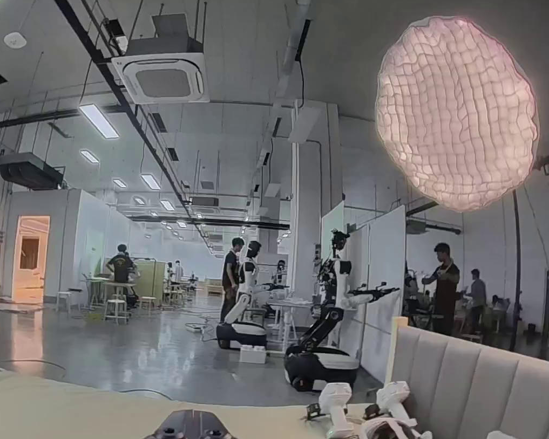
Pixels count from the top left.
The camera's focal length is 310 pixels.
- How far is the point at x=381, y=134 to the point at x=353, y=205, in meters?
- 6.54 m
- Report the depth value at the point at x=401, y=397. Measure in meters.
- 0.93 m
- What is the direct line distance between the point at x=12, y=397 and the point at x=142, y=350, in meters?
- 2.94 m
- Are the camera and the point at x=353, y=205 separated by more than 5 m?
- yes
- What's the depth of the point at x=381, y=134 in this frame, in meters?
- 1.55 m
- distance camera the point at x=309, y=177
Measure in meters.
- 6.61 m
